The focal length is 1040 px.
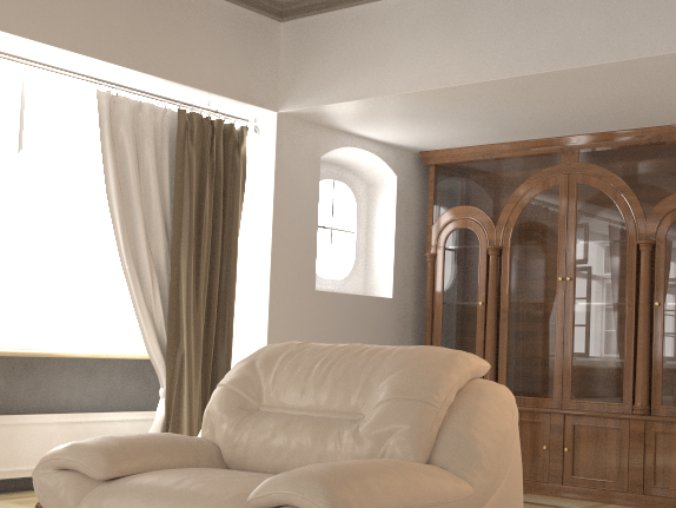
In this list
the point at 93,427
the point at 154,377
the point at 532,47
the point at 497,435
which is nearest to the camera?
the point at 497,435

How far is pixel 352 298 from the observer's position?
6923 millimetres

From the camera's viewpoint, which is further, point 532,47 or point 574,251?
point 574,251

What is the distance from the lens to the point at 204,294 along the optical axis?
6123 mm

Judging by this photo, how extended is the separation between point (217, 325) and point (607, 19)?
278cm

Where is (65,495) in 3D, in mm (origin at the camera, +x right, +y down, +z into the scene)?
(-843, 749, 3253)

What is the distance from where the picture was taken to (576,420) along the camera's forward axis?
6435mm

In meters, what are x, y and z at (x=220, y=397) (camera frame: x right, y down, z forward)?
(-0.41, 0.50, 3.67)

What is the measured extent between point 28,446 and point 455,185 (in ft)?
10.8

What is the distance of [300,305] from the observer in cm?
654

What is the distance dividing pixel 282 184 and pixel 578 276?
1.96 m

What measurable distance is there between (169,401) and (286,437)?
103 inches

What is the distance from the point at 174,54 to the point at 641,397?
3.36 m

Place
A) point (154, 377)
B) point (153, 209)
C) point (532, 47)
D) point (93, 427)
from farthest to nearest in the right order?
1. point (154, 377)
2. point (93, 427)
3. point (153, 209)
4. point (532, 47)

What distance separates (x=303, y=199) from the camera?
659 centimetres

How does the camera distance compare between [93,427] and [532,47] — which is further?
[93,427]

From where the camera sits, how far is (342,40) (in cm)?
614

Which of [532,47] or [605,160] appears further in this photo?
[605,160]

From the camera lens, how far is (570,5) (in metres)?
5.17

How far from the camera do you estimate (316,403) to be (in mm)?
3448

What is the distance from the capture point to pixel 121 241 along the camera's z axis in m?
5.73

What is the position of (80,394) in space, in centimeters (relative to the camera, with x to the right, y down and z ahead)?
(-155, 85, 636)

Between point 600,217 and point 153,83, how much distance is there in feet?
9.29
